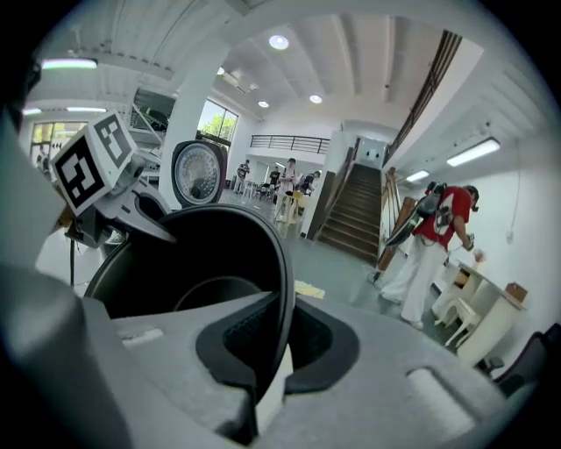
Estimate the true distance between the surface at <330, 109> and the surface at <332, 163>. Close to 5.21 m.
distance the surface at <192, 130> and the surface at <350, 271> They're about 2.56 m apart.
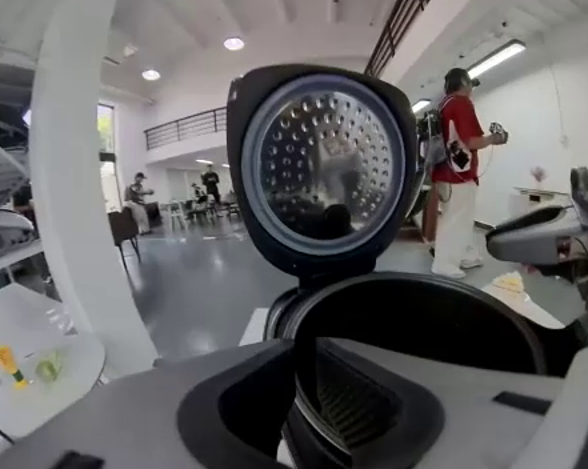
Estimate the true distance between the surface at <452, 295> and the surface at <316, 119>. Close to 0.27 m.
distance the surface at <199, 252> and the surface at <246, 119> They're about 3.26 m apart.
